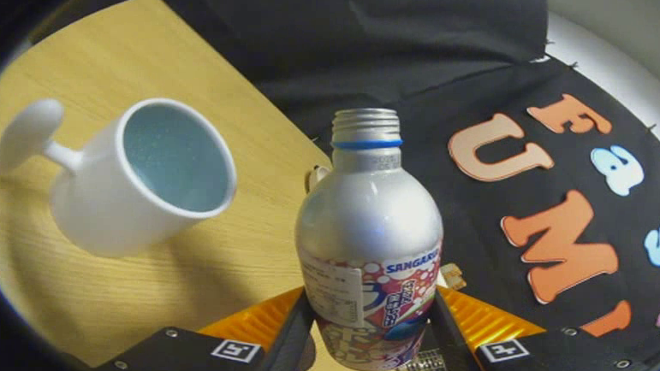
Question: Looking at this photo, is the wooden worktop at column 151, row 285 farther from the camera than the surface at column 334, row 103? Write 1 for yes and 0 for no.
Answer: 0

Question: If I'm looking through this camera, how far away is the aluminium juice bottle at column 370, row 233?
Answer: approximately 3.8 inches

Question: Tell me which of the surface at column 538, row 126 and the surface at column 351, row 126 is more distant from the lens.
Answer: the surface at column 538, row 126

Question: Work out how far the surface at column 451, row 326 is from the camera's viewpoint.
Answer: approximately 3.6 inches

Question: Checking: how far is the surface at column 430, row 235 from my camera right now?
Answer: approximately 4.0 inches

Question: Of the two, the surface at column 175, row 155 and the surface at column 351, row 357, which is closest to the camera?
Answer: the surface at column 351, row 357

